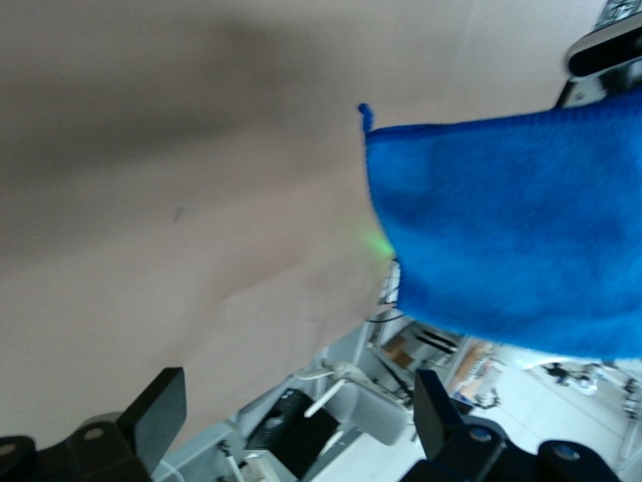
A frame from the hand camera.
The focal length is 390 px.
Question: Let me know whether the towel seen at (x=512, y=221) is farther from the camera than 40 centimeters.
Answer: No

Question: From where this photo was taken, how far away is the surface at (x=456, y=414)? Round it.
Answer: About 12 centimeters

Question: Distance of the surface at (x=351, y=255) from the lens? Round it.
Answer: About 83 centimeters

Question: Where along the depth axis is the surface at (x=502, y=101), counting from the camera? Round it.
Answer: About 100 centimeters

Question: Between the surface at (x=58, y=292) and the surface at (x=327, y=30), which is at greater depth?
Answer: The surface at (x=327, y=30)

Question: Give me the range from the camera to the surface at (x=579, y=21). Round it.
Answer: About 111 centimeters

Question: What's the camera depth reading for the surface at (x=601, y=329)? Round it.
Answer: About 23 centimeters

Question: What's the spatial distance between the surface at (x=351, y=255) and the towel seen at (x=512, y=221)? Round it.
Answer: About 61 centimeters

